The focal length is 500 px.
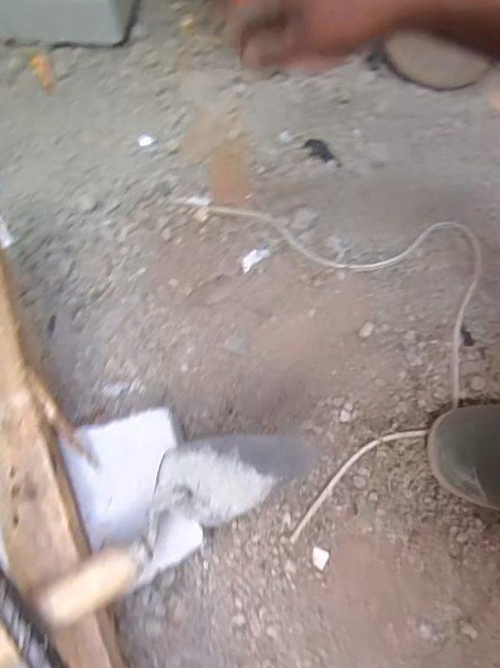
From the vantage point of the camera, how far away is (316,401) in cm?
55.9

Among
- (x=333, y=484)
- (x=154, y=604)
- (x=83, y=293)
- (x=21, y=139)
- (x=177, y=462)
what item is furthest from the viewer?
(x=21, y=139)

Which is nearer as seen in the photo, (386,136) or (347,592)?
(347,592)

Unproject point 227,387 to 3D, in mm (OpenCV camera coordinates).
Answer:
(-26, 60, 564)

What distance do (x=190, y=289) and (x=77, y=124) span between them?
1.090ft

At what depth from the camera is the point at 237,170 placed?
73.5 cm

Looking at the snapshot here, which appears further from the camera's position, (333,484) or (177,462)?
(333,484)

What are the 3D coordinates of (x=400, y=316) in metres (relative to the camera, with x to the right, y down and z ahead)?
(0.181, -0.022, 0.615)

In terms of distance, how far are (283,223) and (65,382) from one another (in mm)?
344

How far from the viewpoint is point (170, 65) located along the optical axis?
79.2cm

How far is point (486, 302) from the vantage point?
613mm

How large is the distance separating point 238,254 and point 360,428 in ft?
0.88

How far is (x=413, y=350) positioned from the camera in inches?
23.15

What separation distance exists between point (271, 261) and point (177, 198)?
0.543ft

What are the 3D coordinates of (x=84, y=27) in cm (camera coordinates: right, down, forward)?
(-26.1, -48.3, 77.4)

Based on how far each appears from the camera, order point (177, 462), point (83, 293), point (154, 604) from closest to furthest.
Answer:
point (177, 462), point (154, 604), point (83, 293)

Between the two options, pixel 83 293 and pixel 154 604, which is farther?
pixel 83 293

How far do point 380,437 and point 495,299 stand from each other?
0.23 meters

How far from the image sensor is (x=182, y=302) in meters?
0.63

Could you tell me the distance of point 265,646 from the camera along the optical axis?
452mm

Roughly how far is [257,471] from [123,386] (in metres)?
0.21

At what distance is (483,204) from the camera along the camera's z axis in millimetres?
684

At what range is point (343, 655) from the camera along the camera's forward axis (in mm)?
444
